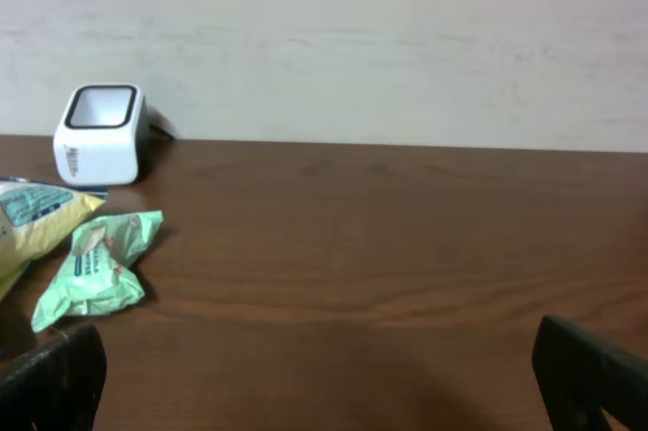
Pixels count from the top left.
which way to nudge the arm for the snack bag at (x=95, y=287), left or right I'm going with left.
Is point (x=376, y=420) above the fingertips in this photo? No.
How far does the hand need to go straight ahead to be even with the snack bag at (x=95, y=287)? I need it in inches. 7.0 inches more.
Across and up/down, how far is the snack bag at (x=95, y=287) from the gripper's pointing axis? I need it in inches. Move the gripper 6.2 inches left and 4.2 inches down.
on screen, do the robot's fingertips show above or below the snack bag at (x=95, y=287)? The robot's fingertips appear below the snack bag at (x=95, y=287) in the frame.
